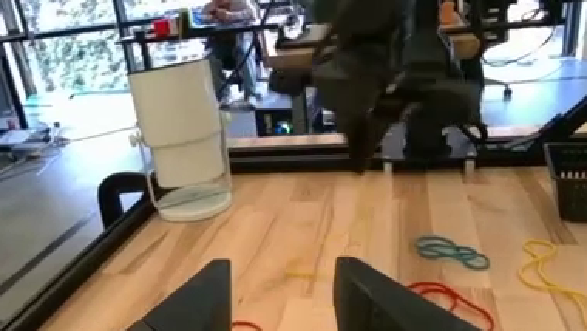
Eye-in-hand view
Depth reading at the point at (19, 242)?
Approximately 2.54 m.

Could you estimate how far the point at (465, 104) is from the camera?
Its depth is about 0.43 m.

Which is further off, the point at (65, 200) or the point at (240, 2)?
The point at (240, 2).

